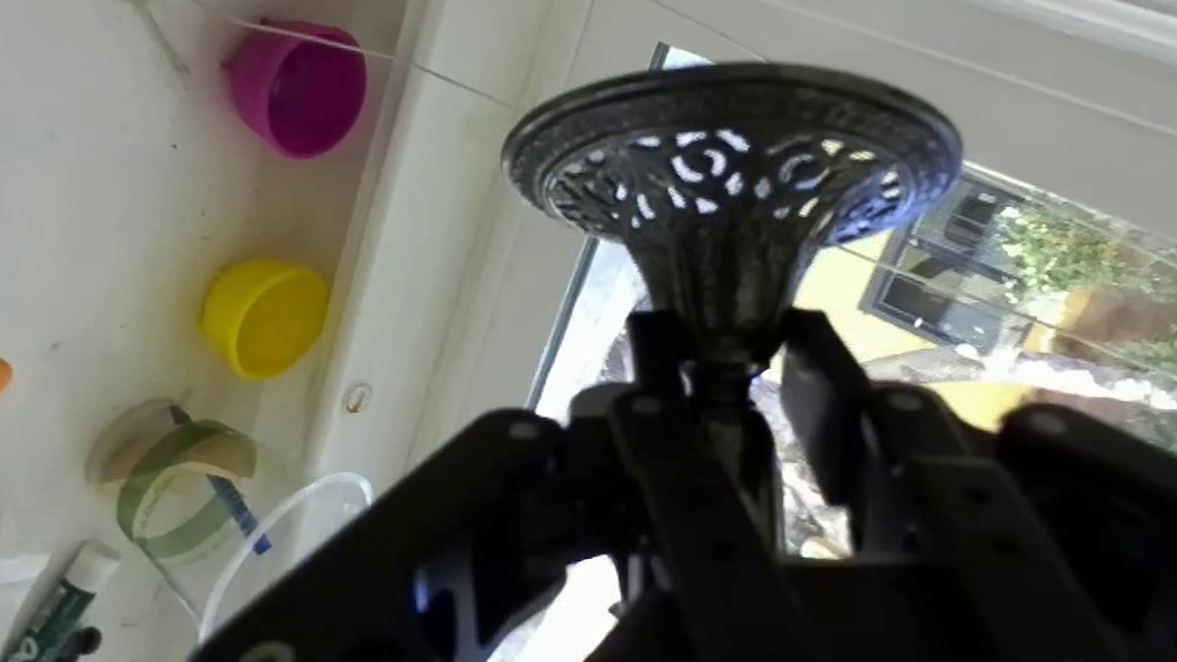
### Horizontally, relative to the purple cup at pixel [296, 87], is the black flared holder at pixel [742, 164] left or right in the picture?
right

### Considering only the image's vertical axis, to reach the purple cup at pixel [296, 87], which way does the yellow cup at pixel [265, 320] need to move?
up

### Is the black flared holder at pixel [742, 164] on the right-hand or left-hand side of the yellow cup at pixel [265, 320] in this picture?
right

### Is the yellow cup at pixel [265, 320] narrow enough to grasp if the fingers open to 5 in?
yes

